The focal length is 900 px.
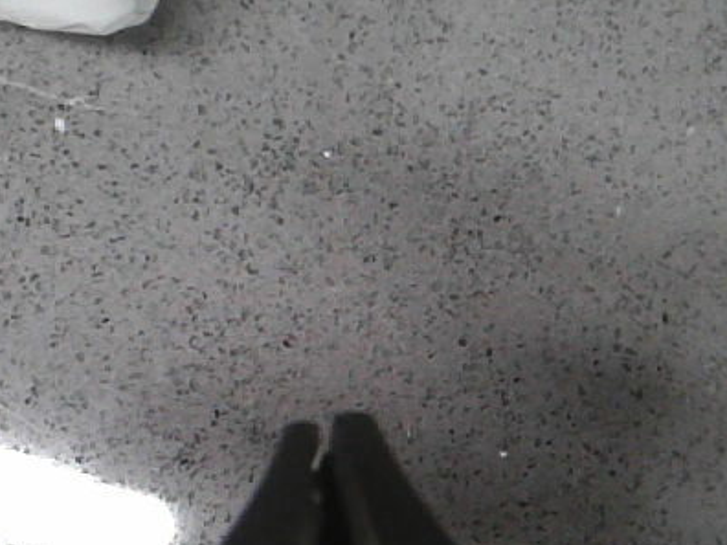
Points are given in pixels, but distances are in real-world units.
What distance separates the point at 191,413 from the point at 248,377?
0.020 m

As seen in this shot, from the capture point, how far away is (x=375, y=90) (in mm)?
292

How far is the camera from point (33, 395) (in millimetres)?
268

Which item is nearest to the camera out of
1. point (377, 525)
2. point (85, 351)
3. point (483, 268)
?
point (377, 525)

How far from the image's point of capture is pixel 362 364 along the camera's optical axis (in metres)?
0.283

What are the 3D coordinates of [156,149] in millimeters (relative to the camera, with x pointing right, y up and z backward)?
(-65, 39, -280)

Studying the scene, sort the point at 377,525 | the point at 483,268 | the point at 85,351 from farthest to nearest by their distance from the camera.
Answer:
1. the point at 483,268
2. the point at 85,351
3. the point at 377,525

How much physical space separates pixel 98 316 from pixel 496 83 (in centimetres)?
14.8

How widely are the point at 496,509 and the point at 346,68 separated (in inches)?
5.79

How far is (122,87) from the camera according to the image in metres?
0.280

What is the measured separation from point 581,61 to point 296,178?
10.4 cm

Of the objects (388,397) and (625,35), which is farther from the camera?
(625,35)

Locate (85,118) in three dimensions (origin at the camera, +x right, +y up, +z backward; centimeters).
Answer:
(-8.7, 4.8, -27.7)

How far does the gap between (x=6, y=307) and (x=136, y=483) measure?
66 millimetres

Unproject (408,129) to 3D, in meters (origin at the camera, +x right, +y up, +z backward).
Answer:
(0.015, 0.047, -0.293)

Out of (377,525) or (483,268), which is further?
(483,268)

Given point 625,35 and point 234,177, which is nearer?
point 234,177

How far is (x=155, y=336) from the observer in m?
0.275

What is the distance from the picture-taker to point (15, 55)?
276mm

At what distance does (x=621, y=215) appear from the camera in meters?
0.301

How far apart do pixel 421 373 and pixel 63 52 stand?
15.1 cm

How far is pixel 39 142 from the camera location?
0.901 ft

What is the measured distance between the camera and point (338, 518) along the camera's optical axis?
9.3 centimetres
